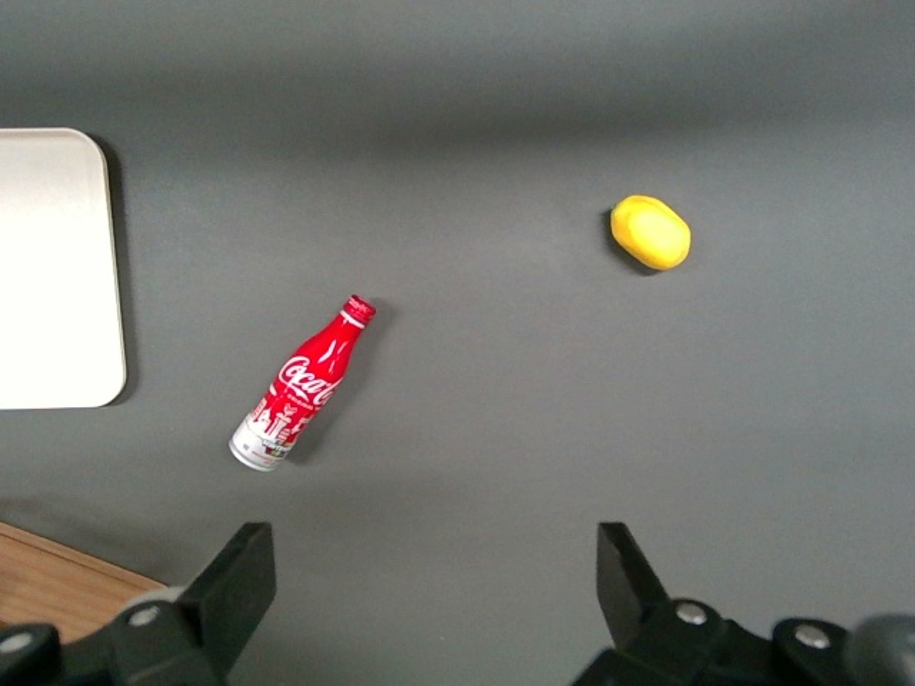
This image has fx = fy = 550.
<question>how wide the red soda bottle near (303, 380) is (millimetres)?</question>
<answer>51 millimetres</answer>
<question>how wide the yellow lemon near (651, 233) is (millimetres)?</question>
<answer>57 millimetres</answer>
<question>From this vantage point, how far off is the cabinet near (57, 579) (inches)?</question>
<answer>21.2 inches</answer>
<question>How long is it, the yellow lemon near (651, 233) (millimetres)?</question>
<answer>84 millimetres</answer>
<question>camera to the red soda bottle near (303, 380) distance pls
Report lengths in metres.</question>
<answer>0.517 metres</answer>
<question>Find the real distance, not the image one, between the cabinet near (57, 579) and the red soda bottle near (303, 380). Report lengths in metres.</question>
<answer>0.320 metres</answer>
